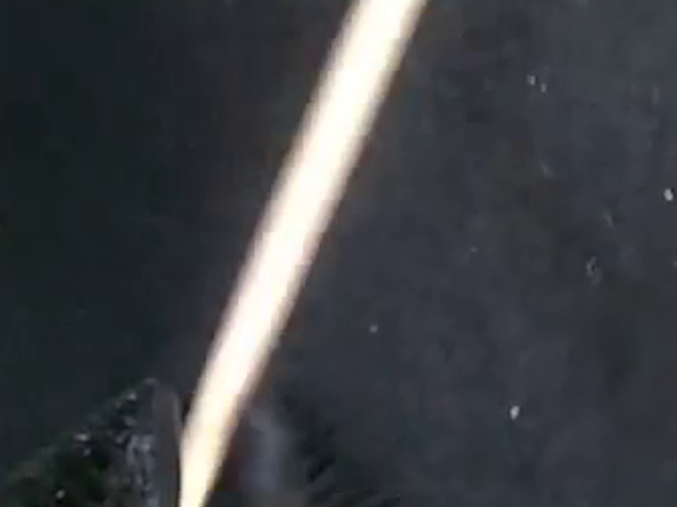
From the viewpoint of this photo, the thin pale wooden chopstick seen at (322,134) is twelve centimetres away.
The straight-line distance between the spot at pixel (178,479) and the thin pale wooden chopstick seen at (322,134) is five centimetres.
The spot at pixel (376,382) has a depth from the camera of thirteen centimetres.
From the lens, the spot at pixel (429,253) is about twelve centimetres away.
